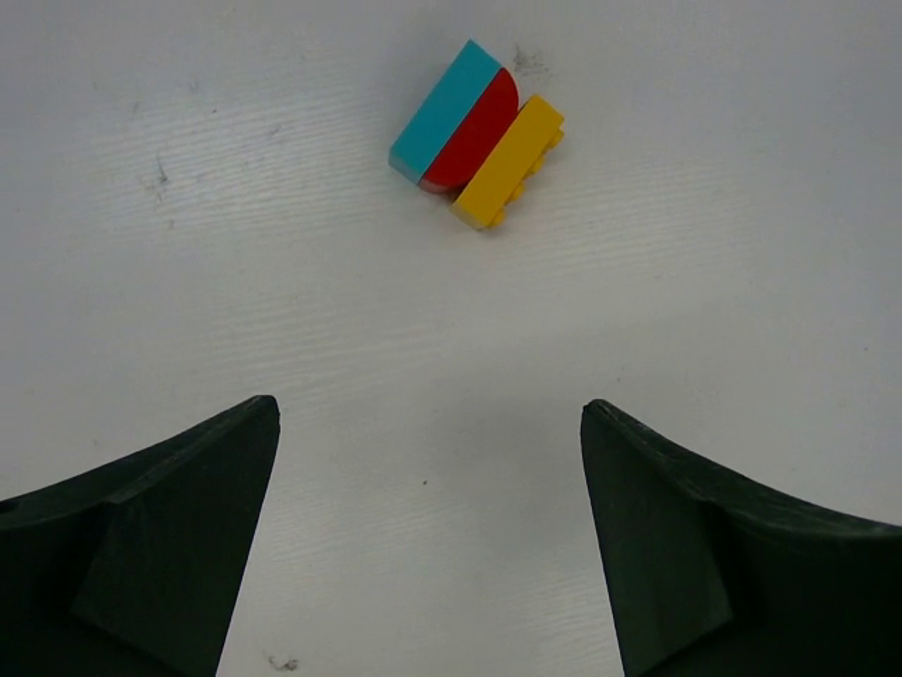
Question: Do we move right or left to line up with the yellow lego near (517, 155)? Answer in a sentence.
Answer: The yellow lego near (517, 155) is positioned to the gripper's right.

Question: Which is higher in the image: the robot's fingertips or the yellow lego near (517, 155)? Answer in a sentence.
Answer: The yellow lego near (517, 155) is higher in the image.

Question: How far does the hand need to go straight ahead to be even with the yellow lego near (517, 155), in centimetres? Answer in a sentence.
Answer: The forward offset of the yellow lego near (517, 155) from the gripper's fingertips along the tool axis is 15.0 centimetres.

